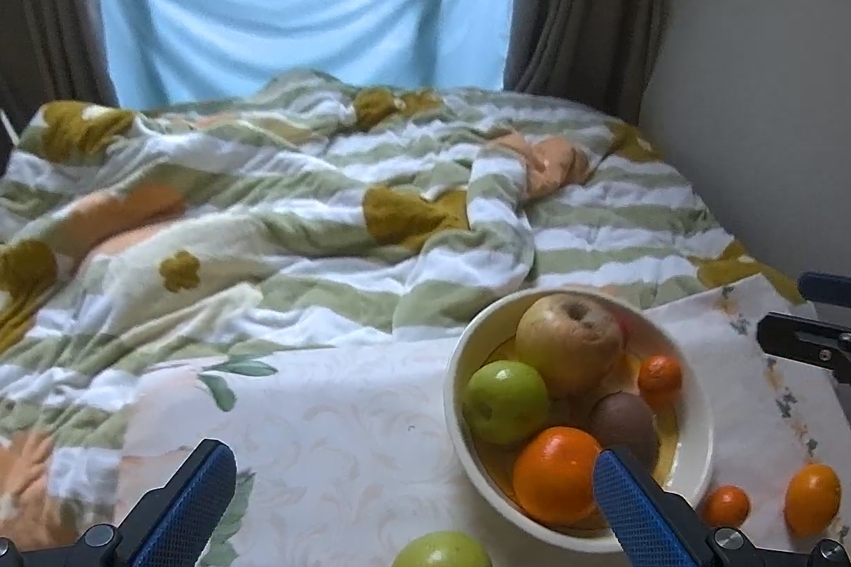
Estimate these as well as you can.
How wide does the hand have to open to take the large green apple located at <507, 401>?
It measures about 5.1 centimetres.

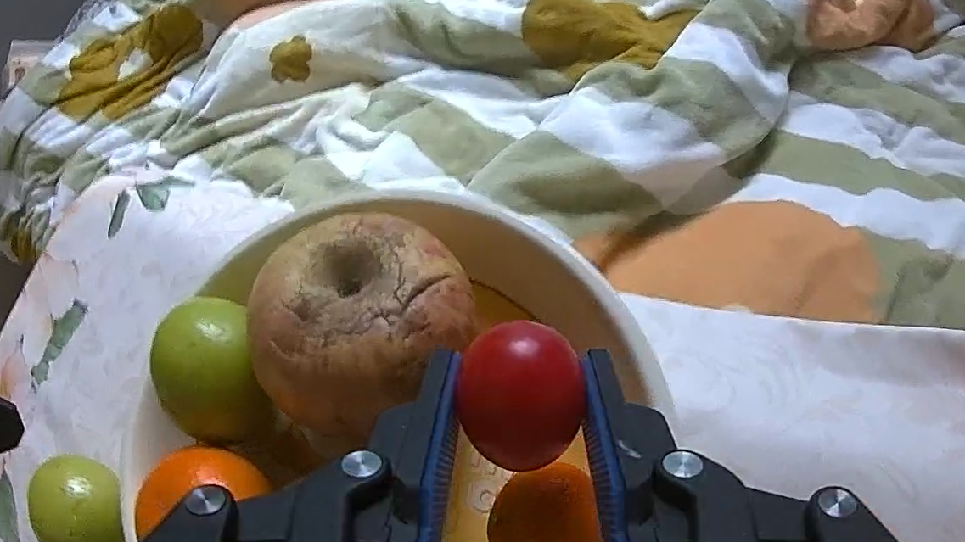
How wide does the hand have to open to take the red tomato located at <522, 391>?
It measures about 2.6 centimetres.

